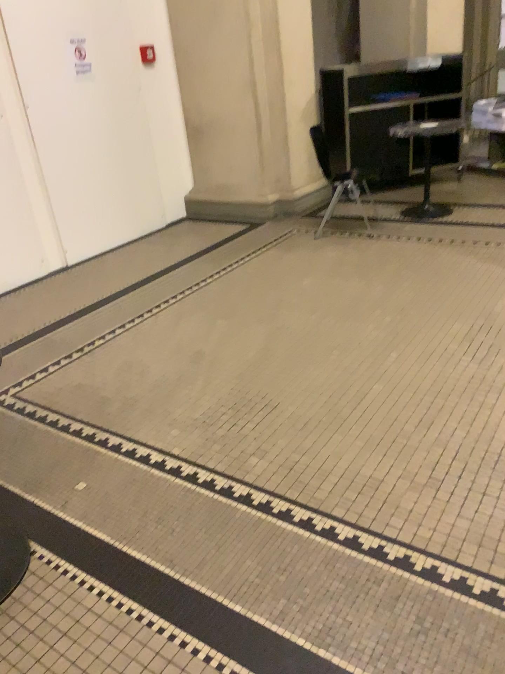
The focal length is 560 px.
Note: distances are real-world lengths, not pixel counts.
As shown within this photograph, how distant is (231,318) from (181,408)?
37.7 inches

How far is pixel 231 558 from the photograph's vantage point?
170cm

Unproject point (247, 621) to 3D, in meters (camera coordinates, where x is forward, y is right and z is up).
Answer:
(1.48, -0.01, -0.77)

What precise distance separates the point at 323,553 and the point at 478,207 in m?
4.10

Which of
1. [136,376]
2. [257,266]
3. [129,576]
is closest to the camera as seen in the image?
[129,576]

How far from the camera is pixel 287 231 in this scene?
16.1ft

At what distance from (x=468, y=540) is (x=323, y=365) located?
1179 millimetres

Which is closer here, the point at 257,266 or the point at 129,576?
the point at 129,576

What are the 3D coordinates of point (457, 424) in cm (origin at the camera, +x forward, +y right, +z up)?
(217, 80, -37)

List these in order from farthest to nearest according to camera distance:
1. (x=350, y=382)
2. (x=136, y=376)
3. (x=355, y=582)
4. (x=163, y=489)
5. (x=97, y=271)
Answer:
(x=97, y=271) > (x=136, y=376) > (x=350, y=382) > (x=163, y=489) > (x=355, y=582)

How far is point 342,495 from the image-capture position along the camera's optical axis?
6.24 ft

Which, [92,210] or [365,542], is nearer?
[365,542]

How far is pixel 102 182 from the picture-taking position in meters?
4.78

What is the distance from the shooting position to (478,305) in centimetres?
313

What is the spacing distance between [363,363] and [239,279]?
1.49 m

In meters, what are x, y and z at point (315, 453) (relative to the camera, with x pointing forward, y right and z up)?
(2.12, 0.24, -0.47)

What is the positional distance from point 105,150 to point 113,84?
55cm

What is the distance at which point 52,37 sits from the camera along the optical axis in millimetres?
4176

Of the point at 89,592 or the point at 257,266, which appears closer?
the point at 89,592

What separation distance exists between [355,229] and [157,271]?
171cm

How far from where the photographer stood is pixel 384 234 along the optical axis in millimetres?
4539

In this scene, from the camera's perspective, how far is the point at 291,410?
239 cm

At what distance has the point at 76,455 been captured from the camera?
228 centimetres
